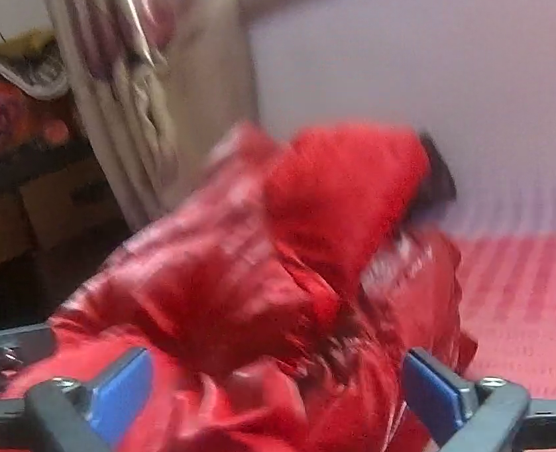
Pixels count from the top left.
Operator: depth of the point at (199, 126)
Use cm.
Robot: 74.9
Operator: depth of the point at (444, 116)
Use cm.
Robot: 59.0
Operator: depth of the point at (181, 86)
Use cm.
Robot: 74.7
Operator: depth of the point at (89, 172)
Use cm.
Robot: 90.3
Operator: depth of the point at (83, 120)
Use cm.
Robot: 89.0
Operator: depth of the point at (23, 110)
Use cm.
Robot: 89.0
